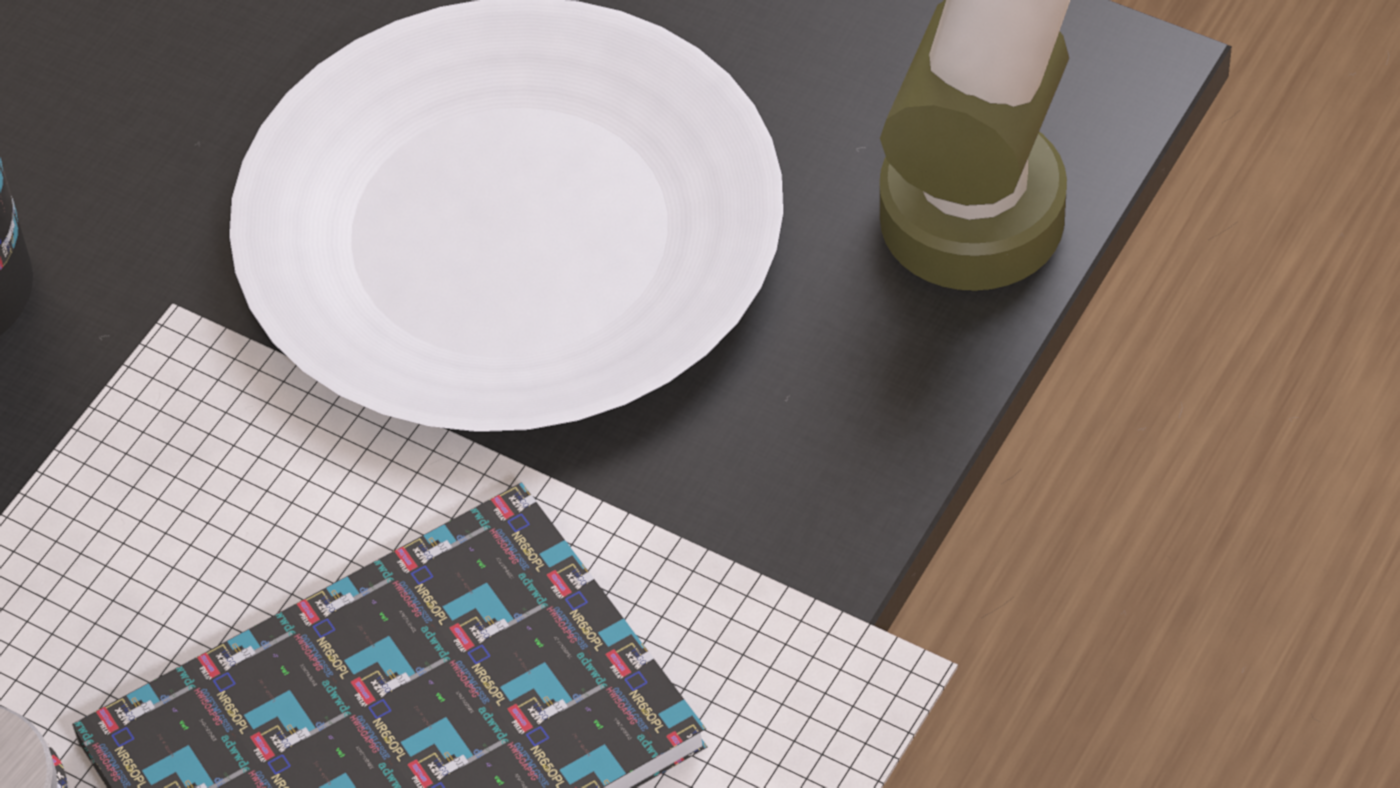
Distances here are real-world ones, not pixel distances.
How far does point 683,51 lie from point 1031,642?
2.182ft

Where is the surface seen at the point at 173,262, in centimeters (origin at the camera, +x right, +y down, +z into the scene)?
(-25.6, -6.4, 187.7)

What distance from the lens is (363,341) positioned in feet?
6.008

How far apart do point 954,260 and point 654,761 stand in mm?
298

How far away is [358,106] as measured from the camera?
6.276 ft

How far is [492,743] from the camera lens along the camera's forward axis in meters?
1.688

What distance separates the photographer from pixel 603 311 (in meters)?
1.843

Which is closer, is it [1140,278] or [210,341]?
[210,341]

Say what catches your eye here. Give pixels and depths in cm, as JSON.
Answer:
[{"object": "plate", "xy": [506, 214], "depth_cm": 188.0}]

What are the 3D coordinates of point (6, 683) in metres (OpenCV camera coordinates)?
(-0.311, 0.130, 1.736)

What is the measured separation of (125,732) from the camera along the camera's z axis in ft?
5.574

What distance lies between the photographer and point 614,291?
1850 millimetres

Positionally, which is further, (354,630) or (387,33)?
(387,33)

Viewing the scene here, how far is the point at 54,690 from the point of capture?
68.23 inches

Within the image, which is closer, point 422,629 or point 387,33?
point 422,629

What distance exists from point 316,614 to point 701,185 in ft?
0.993

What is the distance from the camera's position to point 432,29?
193.1 cm

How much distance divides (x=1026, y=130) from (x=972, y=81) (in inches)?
1.57
